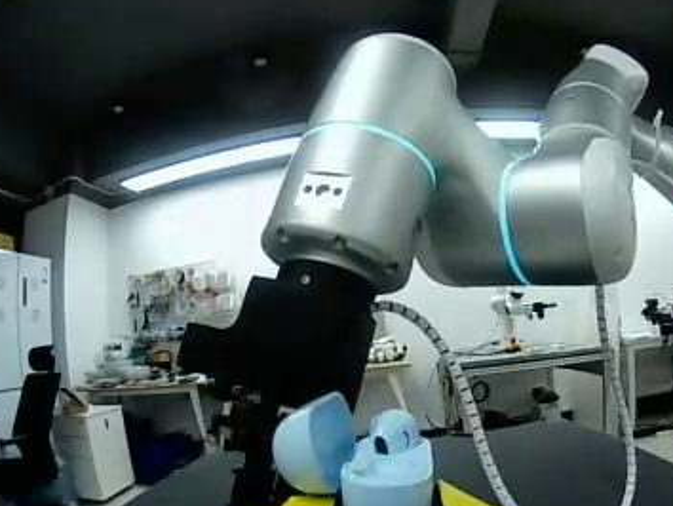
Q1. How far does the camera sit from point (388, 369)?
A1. Around 99.6 in.

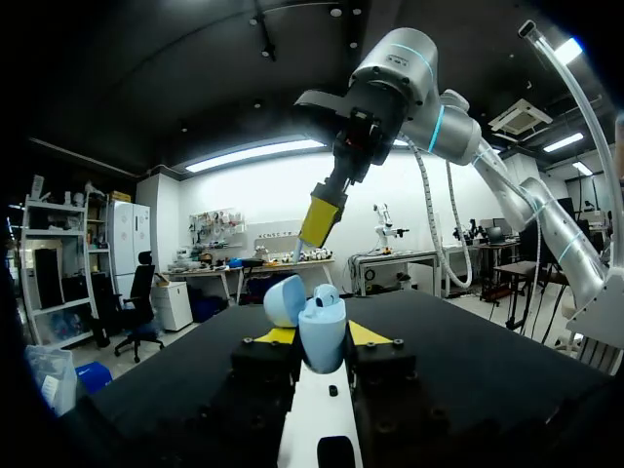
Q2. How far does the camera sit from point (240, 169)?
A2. Around 126.8 in.

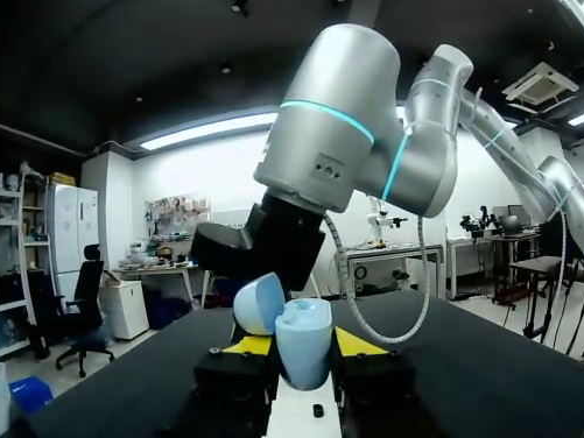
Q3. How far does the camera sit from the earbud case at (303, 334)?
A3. Around 3.6 in.

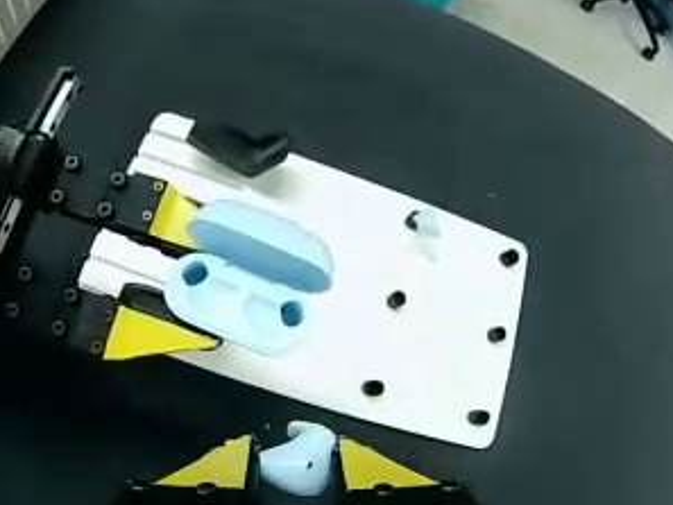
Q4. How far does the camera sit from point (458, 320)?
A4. Around 12.9 in.

